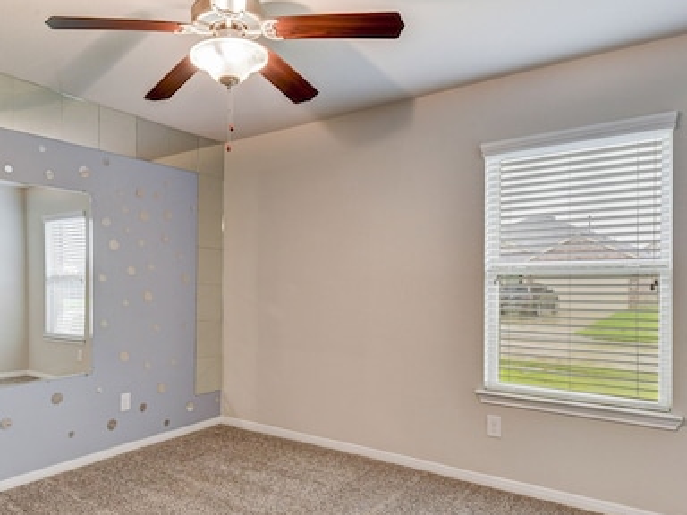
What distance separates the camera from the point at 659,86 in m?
2.96

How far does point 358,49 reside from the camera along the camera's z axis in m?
2.87

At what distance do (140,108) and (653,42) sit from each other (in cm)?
305

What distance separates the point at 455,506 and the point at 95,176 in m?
3.09

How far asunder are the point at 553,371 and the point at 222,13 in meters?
2.56

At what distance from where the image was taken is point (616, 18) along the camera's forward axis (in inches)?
107

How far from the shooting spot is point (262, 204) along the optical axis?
4273mm

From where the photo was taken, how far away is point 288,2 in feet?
7.94

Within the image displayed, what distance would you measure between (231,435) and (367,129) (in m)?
2.58

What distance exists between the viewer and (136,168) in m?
3.73

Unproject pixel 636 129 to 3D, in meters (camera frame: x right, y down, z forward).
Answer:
(1.46, -0.63, 2.97)

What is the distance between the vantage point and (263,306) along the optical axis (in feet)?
13.8

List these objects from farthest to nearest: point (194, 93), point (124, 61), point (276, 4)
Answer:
point (194, 93)
point (124, 61)
point (276, 4)

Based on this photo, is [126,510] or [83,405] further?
[83,405]

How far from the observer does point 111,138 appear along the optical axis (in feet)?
11.7

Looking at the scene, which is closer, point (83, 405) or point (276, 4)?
point (276, 4)

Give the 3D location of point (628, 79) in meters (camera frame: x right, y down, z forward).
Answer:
(1.45, -0.90, 3.03)

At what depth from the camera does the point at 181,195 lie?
4089mm

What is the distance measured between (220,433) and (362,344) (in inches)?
56.6

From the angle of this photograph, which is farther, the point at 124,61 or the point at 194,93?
the point at 194,93

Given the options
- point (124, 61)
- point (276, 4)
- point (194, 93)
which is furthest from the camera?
point (194, 93)

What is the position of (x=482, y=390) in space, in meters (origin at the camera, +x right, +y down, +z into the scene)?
(0.83, 0.83, 3.28)

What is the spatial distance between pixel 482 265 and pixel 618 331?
80cm
